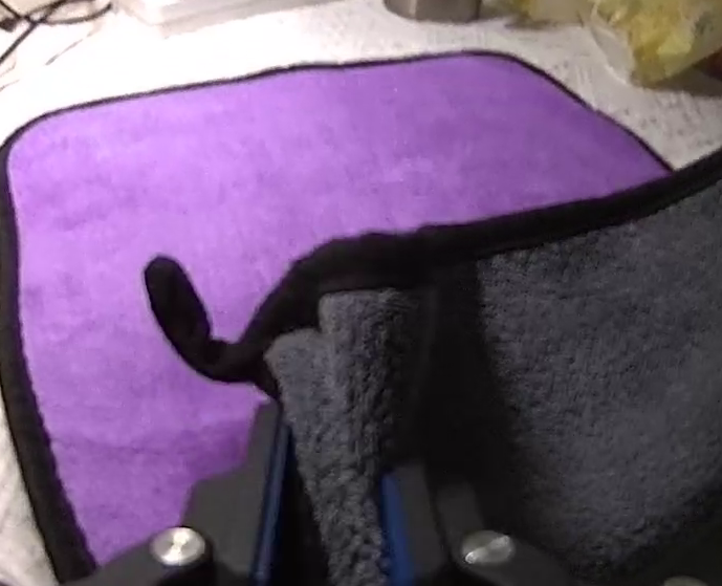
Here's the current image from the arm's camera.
**Depth of the towel at pixel <289, 177> from the viewer? [meters] A rough figure will do. Just the number.**
0.25

**Pick the farther one: the surface at <166, 359> or the surface at <641, 120>.**
surface at <641, 120>

**Find which of the surface at <252, 0> and the surface at <122, 182> lies farther from the camera.**
surface at <252, 0>

**How much distance separates the camera from the surface at <386, 349>? [meters] A rough figure will do. Just the number.**
0.11

**Tell me how far into the scene the surface at <647, 152> sits, measured from the camera. [meters] A rough figure will do. Just the number.**
0.30

**Along the viewing direction, how far away is the surface at <680, 80>? [meters] A rough figure will do. Just the number.**
0.38

**need distance the towel at pixel <289, 177> to the surface at <252, 0>
[meters] A rough figure will do. Just the number.**
0.18

